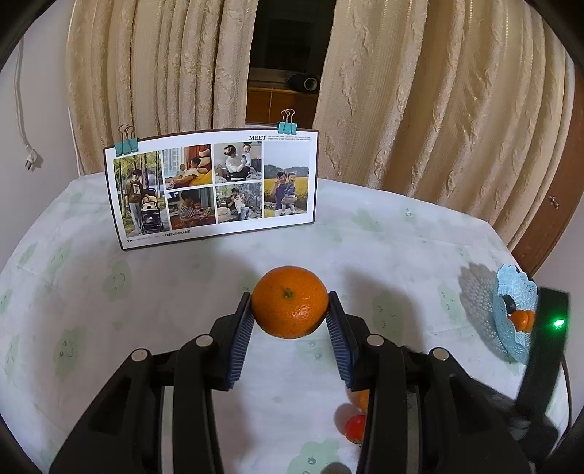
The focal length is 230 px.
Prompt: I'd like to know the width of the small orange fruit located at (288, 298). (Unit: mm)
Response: 38 millimetres

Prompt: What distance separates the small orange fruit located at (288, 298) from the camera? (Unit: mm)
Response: 105 millimetres

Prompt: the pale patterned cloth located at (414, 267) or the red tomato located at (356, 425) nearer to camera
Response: The red tomato

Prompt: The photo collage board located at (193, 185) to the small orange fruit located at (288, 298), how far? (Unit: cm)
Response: 22.2 centimetres

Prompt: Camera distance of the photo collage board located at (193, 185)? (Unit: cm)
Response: 26.2 centimetres

